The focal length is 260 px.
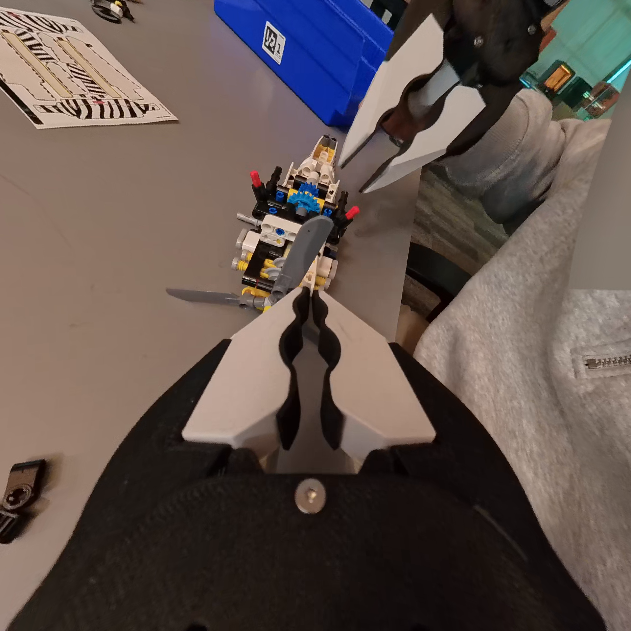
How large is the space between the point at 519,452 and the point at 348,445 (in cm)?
18.7

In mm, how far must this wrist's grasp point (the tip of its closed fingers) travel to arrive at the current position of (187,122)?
233

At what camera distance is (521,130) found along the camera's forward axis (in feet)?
0.86

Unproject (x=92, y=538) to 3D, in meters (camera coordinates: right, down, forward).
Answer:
(-0.040, 0.040, 0.048)

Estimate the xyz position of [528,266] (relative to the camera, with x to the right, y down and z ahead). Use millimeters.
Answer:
(195, -45, 243)

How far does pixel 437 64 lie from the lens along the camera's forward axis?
0.17 meters

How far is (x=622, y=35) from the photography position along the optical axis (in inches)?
147.74

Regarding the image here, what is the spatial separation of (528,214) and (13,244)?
0.47m

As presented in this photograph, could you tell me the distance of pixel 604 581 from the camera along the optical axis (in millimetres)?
134

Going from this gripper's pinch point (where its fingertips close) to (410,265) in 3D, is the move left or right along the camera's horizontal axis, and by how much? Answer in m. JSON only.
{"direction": "right", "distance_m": 0.152}

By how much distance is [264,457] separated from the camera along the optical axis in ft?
0.23

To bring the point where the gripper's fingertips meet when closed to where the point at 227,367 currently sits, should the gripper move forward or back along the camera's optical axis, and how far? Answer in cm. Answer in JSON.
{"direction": "back", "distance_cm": 6.9}

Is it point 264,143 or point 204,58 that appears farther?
point 204,58

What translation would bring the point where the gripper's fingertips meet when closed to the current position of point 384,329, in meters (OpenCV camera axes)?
(0.061, 0.026, 0.081)

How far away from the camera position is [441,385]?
7.8 centimetres

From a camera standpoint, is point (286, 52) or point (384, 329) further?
point (286, 52)

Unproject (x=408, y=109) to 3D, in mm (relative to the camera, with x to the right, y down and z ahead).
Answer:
(79, -174, 224)

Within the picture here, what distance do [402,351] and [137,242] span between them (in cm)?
17.6

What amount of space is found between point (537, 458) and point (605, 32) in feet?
22.52

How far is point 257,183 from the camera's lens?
0.501 ft

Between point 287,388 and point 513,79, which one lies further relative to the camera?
point 513,79

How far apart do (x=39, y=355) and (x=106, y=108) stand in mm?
213

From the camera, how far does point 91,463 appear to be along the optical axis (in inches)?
4.44

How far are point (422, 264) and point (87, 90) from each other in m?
0.44

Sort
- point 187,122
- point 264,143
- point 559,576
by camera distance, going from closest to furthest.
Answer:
point 559,576
point 187,122
point 264,143

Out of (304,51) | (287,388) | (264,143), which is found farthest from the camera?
(304,51)

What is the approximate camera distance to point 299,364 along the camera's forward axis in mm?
180
